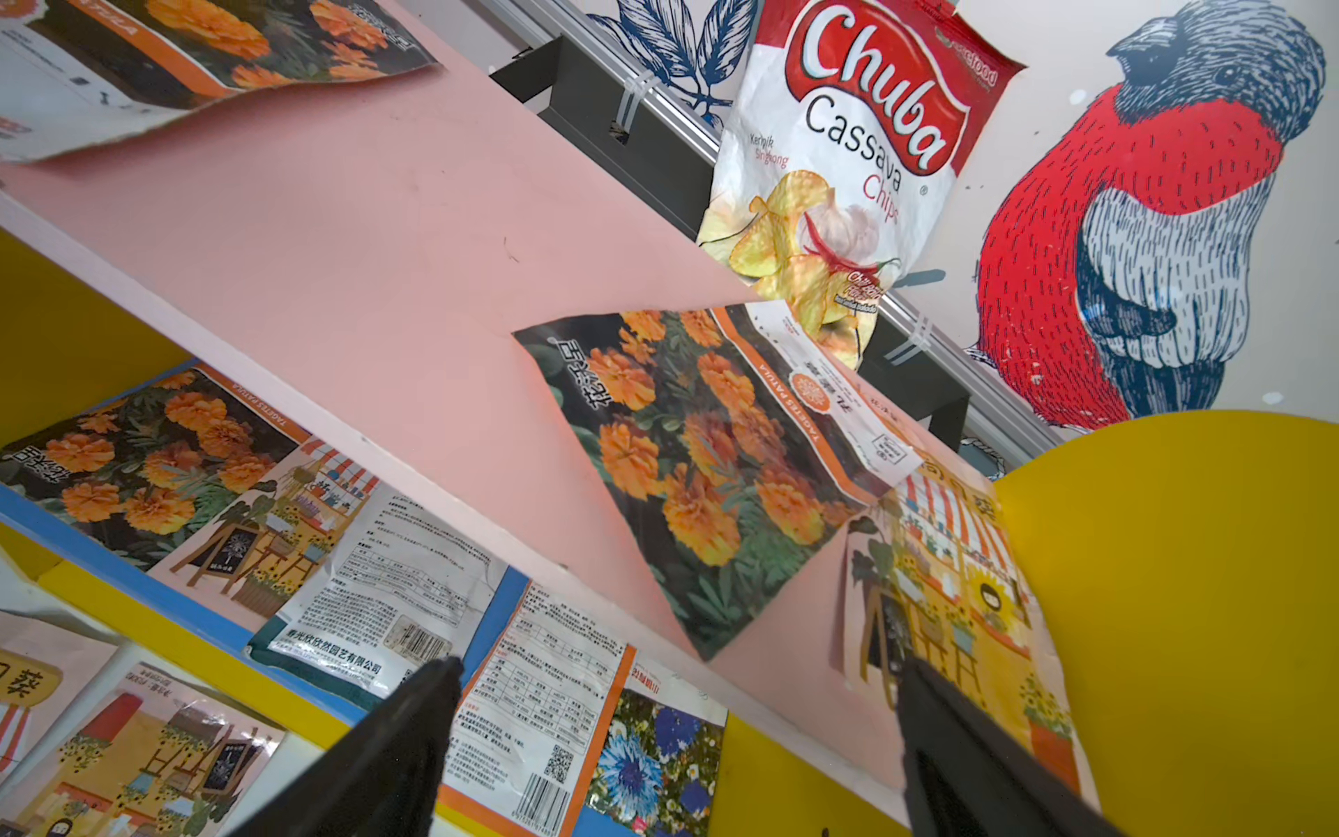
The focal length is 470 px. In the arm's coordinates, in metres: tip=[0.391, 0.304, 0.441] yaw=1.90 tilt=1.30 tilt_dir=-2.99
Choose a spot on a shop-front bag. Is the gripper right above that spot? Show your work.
Shop-front bag: pixel (956, 579)
Going straight down, the gripper lands at: (632, 704)
Gap right in the image: about 0.147 m
Gap up in the image: about 0.064 m
Image right, in the arm's axes = (cos(yaw), sin(yaw)) = (cos(1.90), sin(1.90)) = (-0.323, 0.946)
Image up, in the arm's axes = (-sin(yaw), cos(yaw)) = (-0.946, -0.323)
Move = gap right * image right + gap up * image up = 0.147 * (-0.323, 0.946) + 0.064 * (-0.946, -0.323) = (-0.108, 0.118) m
Goal = tip + move = (0.391, 0.304) + (-0.108, 0.118) = (0.283, 0.422) m
Length of the move = sqrt((-0.108)^2 + 0.118^2) = 0.160 m
Lined up (within 0.02 m)? 0.160 >= 0.02, so no
